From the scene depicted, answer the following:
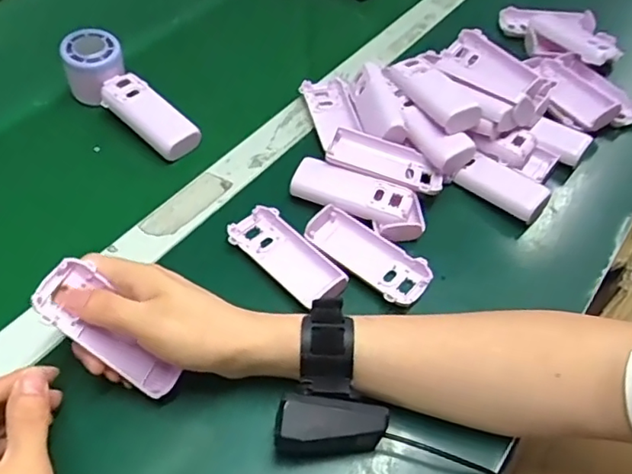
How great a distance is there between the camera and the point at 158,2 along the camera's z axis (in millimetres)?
762

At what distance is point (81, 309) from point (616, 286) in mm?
429

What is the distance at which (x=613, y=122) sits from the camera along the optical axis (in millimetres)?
585

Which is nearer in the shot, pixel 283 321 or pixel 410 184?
pixel 283 321

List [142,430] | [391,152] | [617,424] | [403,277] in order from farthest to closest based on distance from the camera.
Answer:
[391,152] > [403,277] > [142,430] > [617,424]

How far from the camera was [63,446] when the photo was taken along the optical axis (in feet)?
1.24

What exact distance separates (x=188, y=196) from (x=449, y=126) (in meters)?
0.24

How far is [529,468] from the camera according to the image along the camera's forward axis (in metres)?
0.47

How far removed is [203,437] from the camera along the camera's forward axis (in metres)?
0.39

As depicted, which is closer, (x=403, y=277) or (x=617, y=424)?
(x=617, y=424)

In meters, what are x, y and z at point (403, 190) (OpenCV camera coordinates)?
(0.076, -0.041, 0.502)

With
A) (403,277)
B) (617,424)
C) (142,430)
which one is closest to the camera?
(617,424)

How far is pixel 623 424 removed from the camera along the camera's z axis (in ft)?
1.16

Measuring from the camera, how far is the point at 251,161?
0.55 m

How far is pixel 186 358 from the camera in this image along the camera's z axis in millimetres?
365

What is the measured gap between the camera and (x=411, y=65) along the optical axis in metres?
0.56

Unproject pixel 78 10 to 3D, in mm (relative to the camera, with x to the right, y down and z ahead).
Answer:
(-308, -295, 751)

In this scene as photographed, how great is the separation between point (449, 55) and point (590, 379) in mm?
376

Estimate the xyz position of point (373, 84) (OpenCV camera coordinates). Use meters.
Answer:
(0.056, -0.150, 0.567)

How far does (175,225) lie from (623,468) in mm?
401

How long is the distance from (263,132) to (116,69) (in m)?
0.16

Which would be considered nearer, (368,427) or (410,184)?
(368,427)

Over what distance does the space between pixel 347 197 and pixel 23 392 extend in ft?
0.93
